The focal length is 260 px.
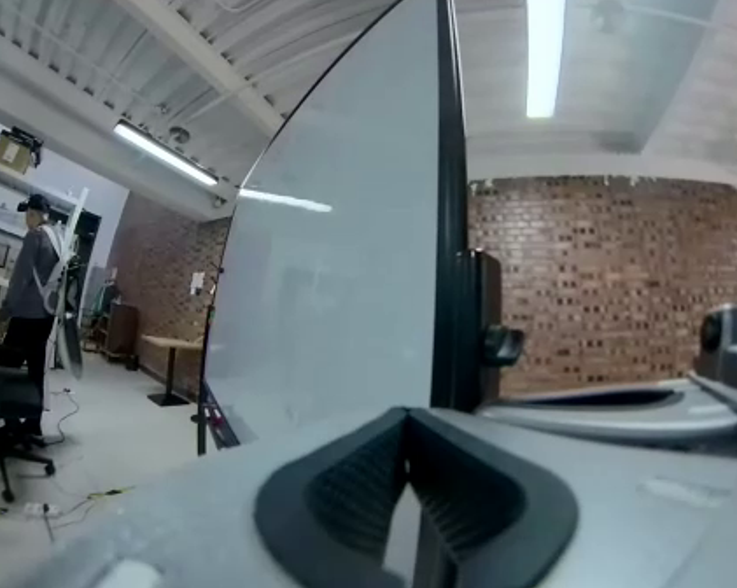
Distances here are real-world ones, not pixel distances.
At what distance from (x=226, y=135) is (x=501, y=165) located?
2.31 m

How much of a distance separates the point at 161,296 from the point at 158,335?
19.53 inches

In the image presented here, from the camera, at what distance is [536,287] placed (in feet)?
4.83

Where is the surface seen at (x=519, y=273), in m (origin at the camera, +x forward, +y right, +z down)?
(1.530, 0.959, -0.123)

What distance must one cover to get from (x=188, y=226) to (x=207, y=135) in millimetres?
1504

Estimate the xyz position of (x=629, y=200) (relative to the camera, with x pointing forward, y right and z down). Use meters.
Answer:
(1.275, 1.798, -0.637)

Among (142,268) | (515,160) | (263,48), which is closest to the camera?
(263,48)

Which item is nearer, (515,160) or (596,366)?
(596,366)

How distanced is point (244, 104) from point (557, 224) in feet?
7.47

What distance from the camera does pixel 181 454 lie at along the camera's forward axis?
1.58 metres

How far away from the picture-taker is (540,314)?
4.717ft

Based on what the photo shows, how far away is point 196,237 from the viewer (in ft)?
9.62

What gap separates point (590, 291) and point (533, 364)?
59.5 cm

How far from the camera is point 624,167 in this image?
1308mm

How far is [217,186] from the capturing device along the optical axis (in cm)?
269.7

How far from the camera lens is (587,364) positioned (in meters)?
1.27

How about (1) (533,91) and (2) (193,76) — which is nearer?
(1) (533,91)

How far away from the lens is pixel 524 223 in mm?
1562

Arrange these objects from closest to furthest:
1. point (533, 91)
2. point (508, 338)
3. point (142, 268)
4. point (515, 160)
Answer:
point (508, 338) → point (533, 91) → point (515, 160) → point (142, 268)

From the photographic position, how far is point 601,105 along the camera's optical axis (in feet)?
3.74

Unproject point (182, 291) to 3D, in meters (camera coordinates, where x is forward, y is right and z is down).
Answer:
(2.840, -2.213, -0.013)

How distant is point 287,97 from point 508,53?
148.3 centimetres
